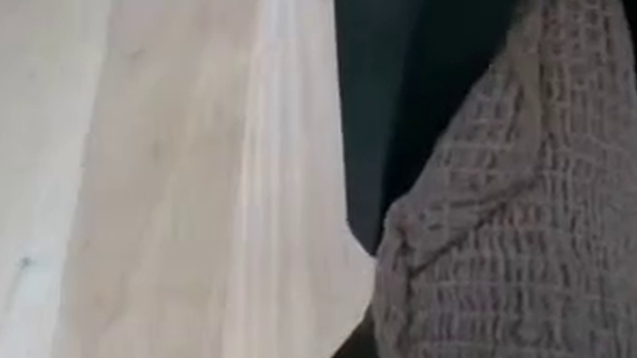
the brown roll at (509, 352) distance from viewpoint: 0.063 m.
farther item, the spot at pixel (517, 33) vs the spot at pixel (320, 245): The spot at pixel (320, 245).
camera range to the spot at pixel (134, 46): 0.232 m.
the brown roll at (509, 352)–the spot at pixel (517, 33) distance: 0.033 m.
